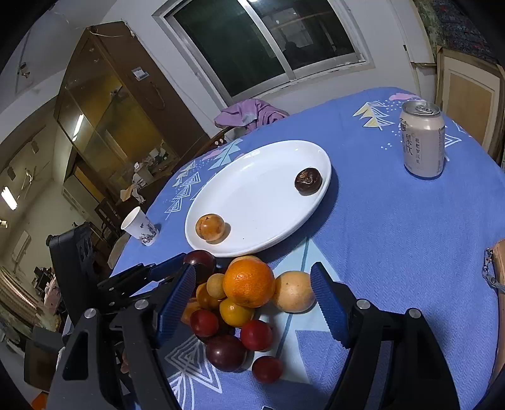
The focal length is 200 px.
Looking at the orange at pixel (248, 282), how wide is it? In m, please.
around 0.045 m

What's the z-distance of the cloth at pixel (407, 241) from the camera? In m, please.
around 0.153 m

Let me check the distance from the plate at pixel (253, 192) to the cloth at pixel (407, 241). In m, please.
around 0.255 m

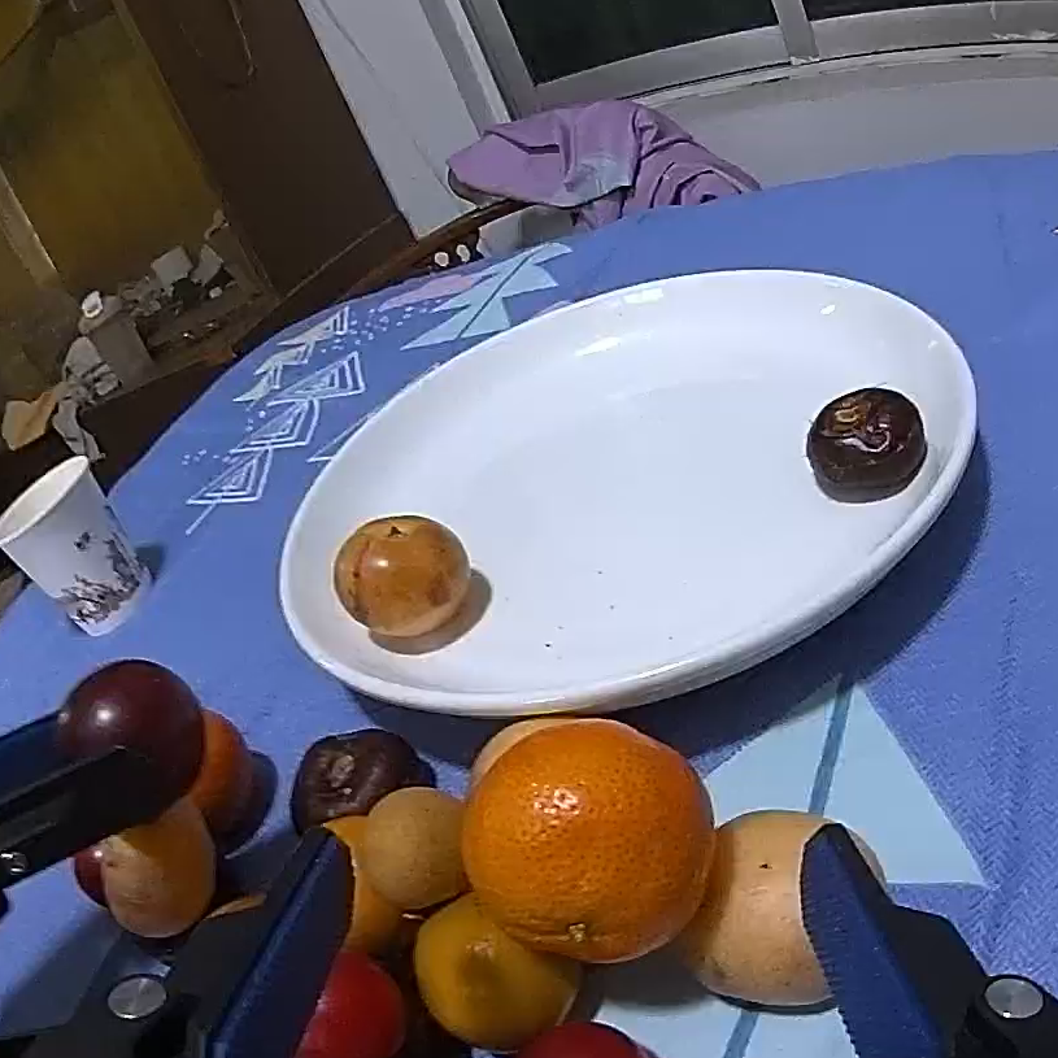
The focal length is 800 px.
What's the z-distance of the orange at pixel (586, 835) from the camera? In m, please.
around 0.129 m

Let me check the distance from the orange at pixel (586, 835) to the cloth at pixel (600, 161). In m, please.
around 1.078 m

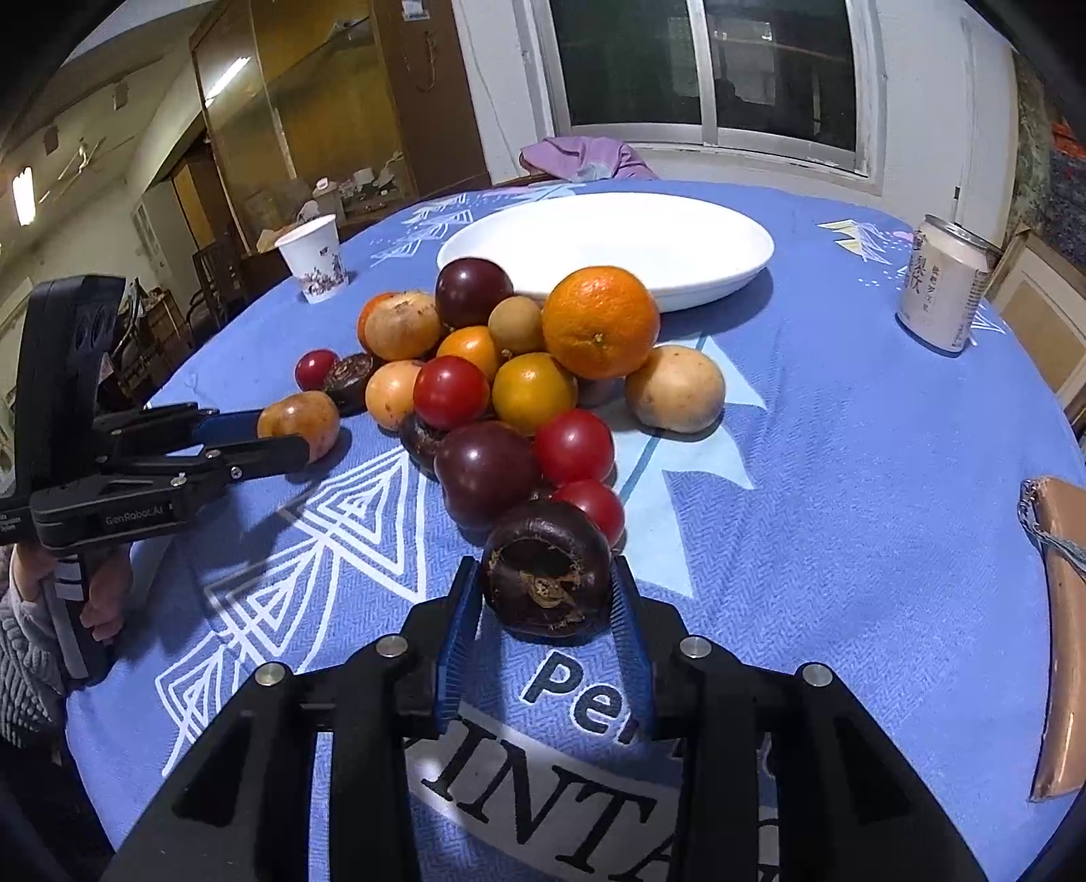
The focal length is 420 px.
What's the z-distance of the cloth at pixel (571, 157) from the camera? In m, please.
around 0.955 m

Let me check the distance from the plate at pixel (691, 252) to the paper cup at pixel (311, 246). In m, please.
around 0.366 m

